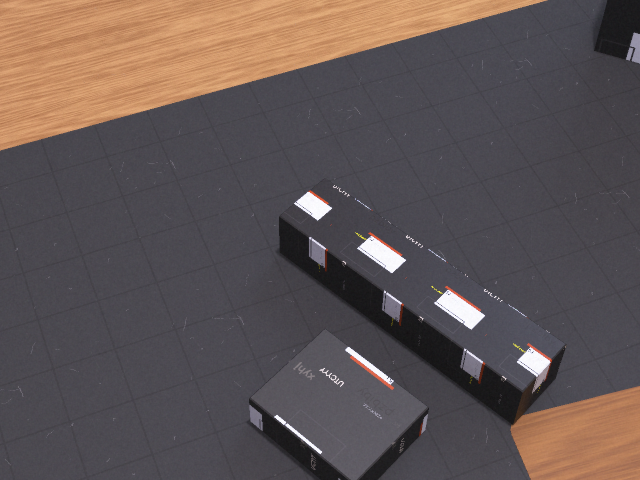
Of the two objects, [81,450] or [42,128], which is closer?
[81,450]

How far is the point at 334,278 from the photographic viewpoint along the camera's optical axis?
2.591 ft

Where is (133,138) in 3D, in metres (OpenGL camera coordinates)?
(-0.141, 0.077, -0.890)

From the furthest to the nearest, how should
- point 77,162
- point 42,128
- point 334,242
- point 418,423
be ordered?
1. point 42,128
2. point 77,162
3. point 334,242
4. point 418,423

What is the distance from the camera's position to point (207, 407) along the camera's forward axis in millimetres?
748

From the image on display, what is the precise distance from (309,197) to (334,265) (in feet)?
0.176

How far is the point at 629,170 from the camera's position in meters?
0.876

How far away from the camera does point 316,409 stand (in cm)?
71.4

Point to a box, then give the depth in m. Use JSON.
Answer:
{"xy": [338, 412], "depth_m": 0.713}

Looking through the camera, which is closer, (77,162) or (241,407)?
(241,407)

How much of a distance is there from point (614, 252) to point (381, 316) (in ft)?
0.592

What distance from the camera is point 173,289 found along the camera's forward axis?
804 mm

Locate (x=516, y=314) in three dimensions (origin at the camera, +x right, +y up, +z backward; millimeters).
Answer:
(124, -47, -744)

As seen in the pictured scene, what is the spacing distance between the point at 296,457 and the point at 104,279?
191 mm

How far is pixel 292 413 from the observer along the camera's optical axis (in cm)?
71.2

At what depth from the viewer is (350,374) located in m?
0.729

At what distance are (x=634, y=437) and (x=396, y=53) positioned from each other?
1.225 feet

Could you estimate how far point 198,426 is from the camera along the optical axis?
2.427ft
